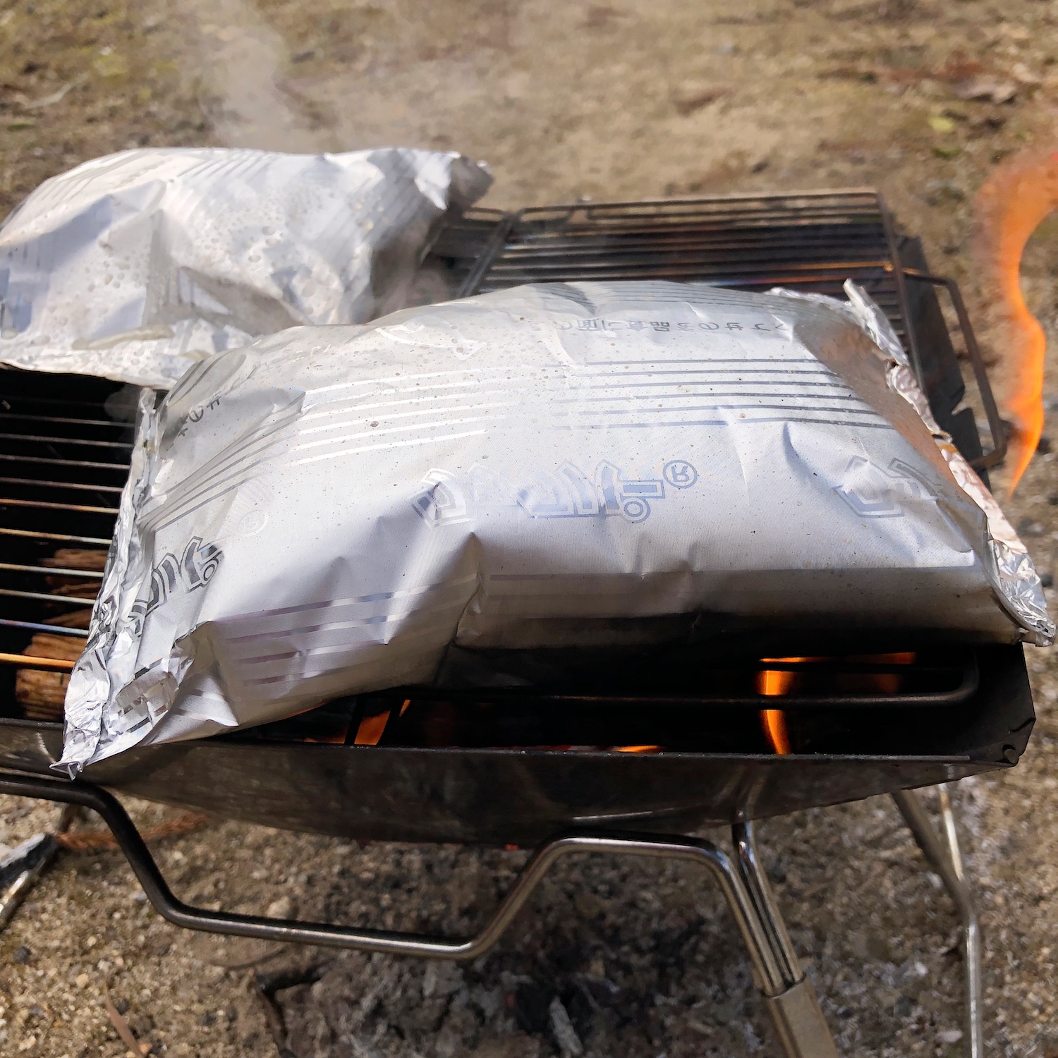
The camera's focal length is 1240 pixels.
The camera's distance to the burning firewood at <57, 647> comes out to 47.8 cm.
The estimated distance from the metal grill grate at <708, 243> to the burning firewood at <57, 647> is 37.5 cm.
